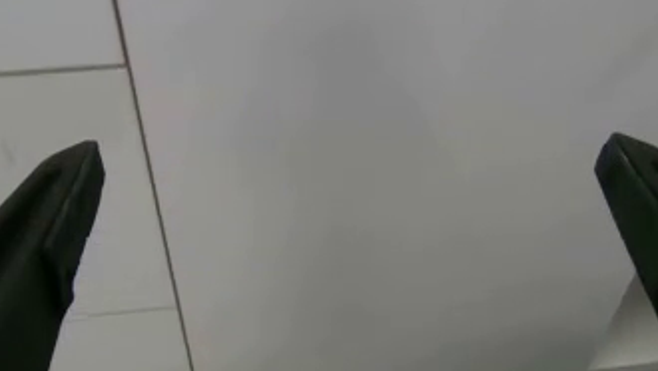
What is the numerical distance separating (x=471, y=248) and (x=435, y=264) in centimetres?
3.1

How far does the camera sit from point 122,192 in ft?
1.431

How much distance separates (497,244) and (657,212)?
0.427 meters

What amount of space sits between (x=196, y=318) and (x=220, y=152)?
0.171 meters

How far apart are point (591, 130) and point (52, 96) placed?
357 millimetres

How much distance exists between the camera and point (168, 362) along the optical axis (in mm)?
563

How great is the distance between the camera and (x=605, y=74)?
0.436 metres

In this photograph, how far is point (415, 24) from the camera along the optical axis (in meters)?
0.389

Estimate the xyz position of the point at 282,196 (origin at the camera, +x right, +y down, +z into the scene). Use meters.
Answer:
(-0.034, 0.008, 0.459)

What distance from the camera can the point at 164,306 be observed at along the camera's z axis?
516mm

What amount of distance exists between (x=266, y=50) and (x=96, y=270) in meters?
0.217

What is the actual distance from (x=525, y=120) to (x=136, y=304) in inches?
12.66

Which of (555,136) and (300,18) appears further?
(555,136)

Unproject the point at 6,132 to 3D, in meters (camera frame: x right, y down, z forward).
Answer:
(-0.197, -0.032, 0.394)

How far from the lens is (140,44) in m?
0.369

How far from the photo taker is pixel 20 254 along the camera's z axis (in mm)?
95

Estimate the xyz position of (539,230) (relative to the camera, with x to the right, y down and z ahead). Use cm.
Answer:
(16.6, 3.6, 52.6)

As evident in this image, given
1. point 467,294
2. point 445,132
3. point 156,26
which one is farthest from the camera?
point 467,294

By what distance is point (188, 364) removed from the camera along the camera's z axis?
1.868 ft

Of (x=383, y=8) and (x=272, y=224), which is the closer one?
(x=383, y=8)

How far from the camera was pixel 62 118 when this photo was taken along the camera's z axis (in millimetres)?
393

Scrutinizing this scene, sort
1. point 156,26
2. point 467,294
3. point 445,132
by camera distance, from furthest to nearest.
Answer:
1. point 467,294
2. point 445,132
3. point 156,26
